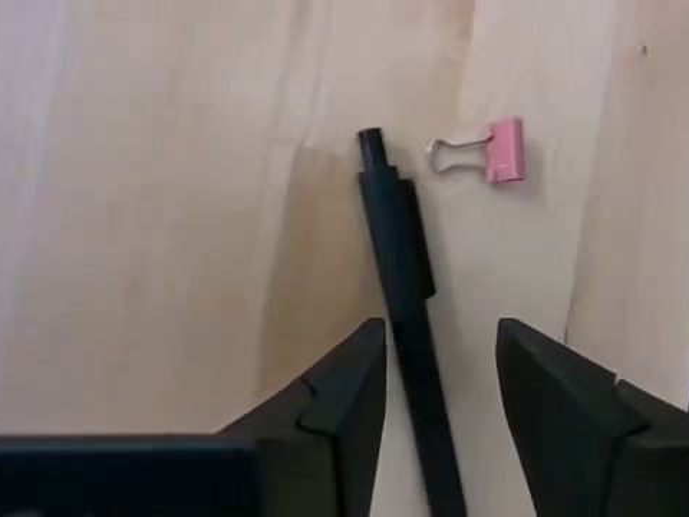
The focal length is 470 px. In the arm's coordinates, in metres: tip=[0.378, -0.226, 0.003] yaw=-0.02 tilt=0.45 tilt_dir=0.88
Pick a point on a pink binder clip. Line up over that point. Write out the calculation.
Pink binder clip: pixel (505, 170)
Going straight down, the gripper lands at: (437, 337)
Gap right in the image ≈ 0.019 m
Gap up in the image ≈ 0.043 m
Image right, in the arm's axes = (cos(yaw), sin(yaw)) = (cos(-0.02), sin(-0.02)) = (1.000, -0.020)
Image up, in the arm's axes = (-sin(yaw), cos(yaw)) = (0.020, 1.000)
Move = gap right × image right + gap up × image up = 0.019 × (1.000, -0.020) + 0.043 × (0.020, 1.000) = (0.020, 0.043) m
Goal = tip + move = (0.378, -0.226) + (0.020, 0.043) = (0.398, -0.183) m
Distance to move = √(0.020² + 0.043²) = 0.047 m
Lined up before moving (within 0.02 m)? 0.047 ≥ 0.02, so no
